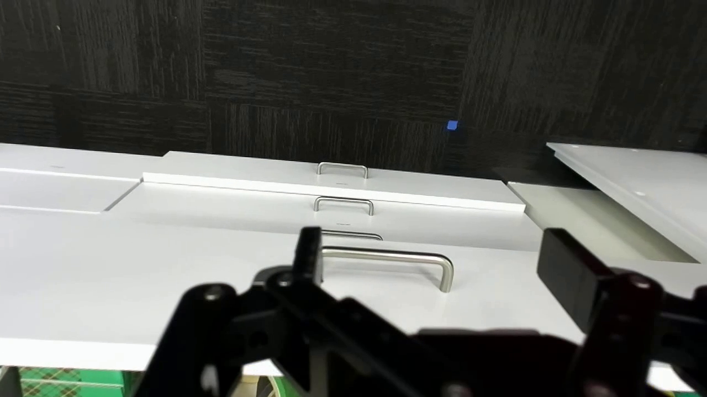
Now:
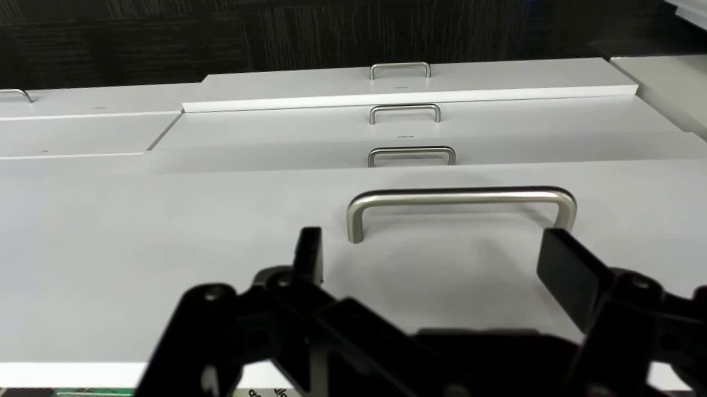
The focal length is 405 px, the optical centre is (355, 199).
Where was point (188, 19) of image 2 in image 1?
[159, 101]
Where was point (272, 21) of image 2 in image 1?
[236, 114]
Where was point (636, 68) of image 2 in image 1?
[526, 192]
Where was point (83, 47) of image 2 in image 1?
[47, 110]
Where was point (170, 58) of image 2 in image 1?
[133, 131]
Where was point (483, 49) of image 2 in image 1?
[412, 162]
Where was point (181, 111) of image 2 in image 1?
[140, 180]
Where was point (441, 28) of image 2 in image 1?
[379, 141]
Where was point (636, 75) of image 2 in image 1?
[525, 197]
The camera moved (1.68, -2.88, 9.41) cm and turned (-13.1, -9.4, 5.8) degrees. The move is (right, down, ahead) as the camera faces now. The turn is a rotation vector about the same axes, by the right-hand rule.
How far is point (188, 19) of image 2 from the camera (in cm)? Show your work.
Match in image 1: (159, 101)
Lens distortion: small
Without the rotation = (159, 101) rotated by (13.1, 9.4, -5.8) degrees = (211, 24)
Shift in x = 211 - 188 = 23 px
Pixels from centre = 211 - 355 = -144 px
Depth = (focal length · move right - pixels from centre · move ahead) / shift = (405 · 1.68 - (-144) · 9.41) / 23 = (680.4 - (-1355.04)) / 23 = 2035.44 / 23 = 88.5 cm
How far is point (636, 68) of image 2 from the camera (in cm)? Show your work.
Match in image 1: (526, 192)
Lens distortion: small
Without the rotation = (526, 192) rotated by (13.1, 9.4, -5.8) degrees = (613, 69)
Shift in x = 613 - 636 = -23 px
Pixels from centre = 613 - 355 = 258 px
Depth = (focal length · move right - pixels from centre · move ahead) / shift = (405 · 1.68 - 258 · 9.41) / (-23) = (680.4 - 2427.78) / (-23) = -1747.38 / (-23) = 76.0 cm
